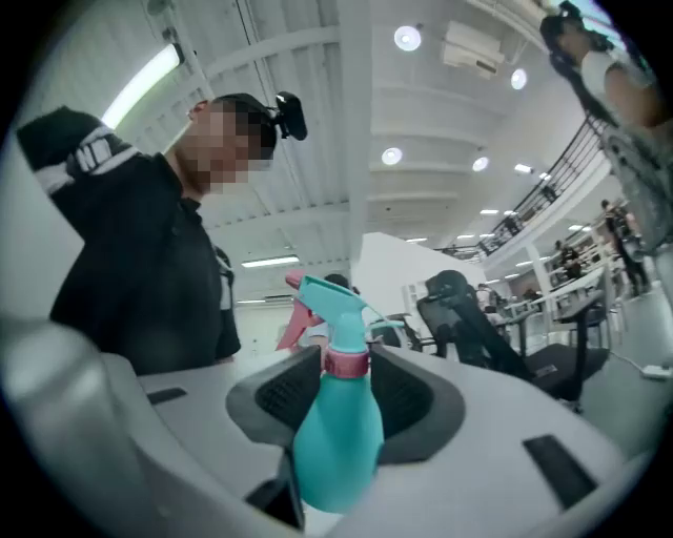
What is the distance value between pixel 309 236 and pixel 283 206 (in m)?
0.847

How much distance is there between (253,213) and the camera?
7.465 feet

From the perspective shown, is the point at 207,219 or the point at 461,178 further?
the point at 461,178

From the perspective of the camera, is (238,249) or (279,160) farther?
(238,249)

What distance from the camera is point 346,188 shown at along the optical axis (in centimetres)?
197.2

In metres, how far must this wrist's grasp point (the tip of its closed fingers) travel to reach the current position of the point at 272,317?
7.480

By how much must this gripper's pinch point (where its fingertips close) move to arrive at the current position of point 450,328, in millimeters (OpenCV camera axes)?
(794, 389, 884)

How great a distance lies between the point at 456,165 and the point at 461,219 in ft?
8.094

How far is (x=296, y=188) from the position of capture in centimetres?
189.6

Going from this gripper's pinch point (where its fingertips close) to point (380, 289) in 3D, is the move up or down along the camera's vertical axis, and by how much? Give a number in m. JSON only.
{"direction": "down", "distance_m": 0.464}

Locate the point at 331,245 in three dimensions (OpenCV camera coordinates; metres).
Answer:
(-0.227, -0.471, 3.272)

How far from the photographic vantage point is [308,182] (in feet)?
5.974

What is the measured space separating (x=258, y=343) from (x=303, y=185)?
6.728 meters

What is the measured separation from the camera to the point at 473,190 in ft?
16.555

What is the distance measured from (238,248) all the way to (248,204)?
133.6cm

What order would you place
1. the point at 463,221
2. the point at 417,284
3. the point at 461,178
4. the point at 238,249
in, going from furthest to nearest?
the point at 463,221 → the point at 461,178 → the point at 417,284 → the point at 238,249

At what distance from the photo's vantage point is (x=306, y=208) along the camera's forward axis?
2.237 metres

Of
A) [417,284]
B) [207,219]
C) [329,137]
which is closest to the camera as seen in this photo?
[329,137]

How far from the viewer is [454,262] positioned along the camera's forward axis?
4.455 metres

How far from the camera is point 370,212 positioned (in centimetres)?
668.3

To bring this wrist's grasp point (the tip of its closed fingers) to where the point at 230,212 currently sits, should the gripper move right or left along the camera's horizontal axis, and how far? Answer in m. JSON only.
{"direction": "left", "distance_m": 1.788}

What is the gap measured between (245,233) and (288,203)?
114.3 cm

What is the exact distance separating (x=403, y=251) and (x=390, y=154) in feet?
9.384

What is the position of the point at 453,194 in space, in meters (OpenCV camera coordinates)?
(4.787, -3.159, 5.692)

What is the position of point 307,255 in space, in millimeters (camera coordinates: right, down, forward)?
(-805, -278, 3586)

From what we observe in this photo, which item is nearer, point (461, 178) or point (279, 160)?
point (279, 160)

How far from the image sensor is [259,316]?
6.535 meters
